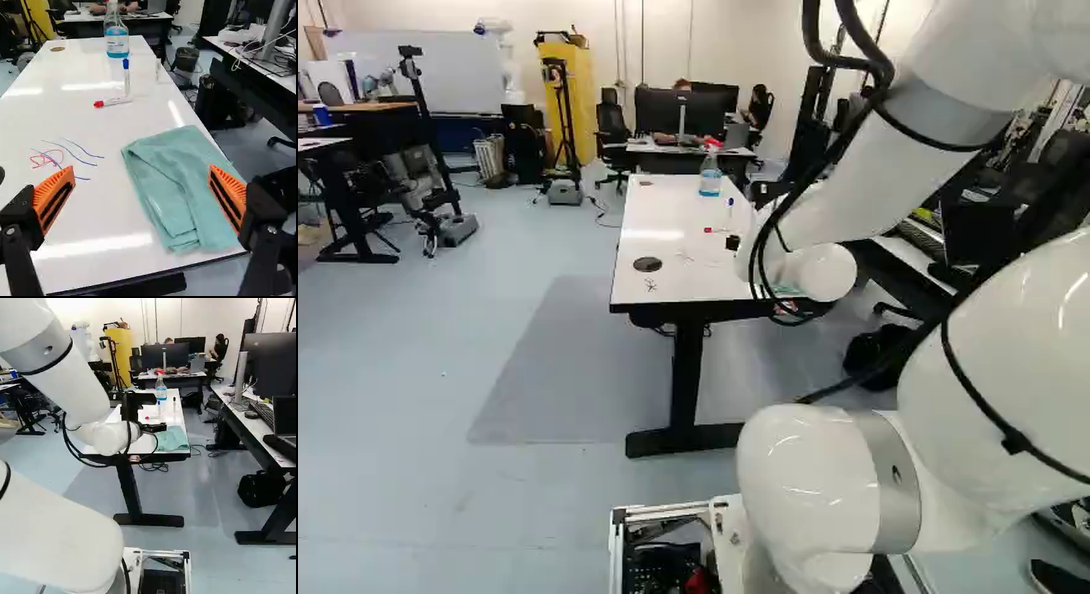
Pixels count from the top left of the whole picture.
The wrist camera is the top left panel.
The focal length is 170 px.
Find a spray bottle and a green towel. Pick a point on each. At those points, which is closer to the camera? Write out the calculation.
Spray bottle: pixel (116, 37), depth ≈ 76.1 cm
Green towel: pixel (180, 186), depth ≈ 30.8 cm
Comparison: 30.8 < 76.1
Answer: green towel
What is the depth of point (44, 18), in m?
3.304
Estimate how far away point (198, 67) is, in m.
2.452
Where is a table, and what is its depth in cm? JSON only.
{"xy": [97, 217], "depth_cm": 28.2}
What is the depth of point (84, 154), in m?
0.381
